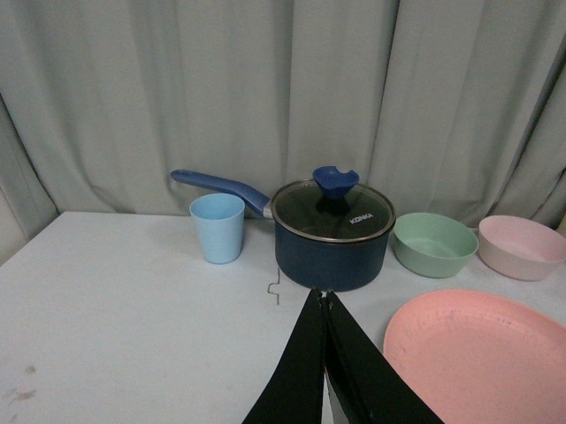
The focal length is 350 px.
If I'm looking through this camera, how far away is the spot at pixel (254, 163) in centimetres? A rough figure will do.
55 cm
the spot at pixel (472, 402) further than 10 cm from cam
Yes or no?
Yes
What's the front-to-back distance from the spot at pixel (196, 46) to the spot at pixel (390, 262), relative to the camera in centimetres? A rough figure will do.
9 cm
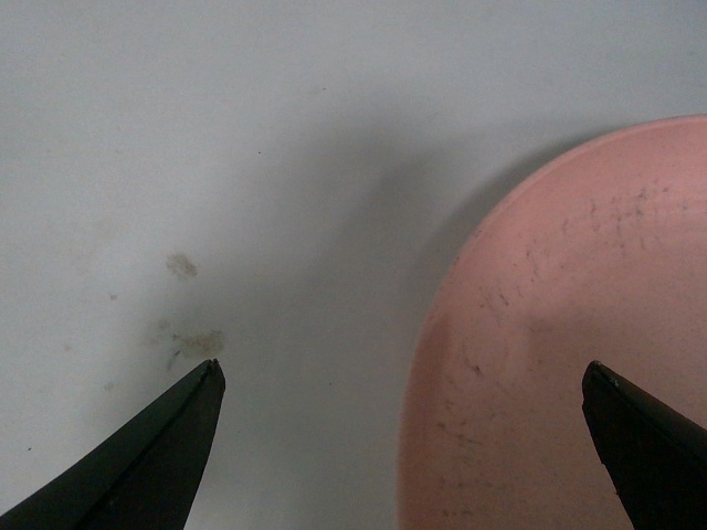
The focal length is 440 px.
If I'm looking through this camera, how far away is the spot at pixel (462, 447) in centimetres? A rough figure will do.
13 cm
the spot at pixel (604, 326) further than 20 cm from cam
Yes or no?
No
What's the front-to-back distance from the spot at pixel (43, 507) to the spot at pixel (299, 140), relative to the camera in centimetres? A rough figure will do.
11 cm
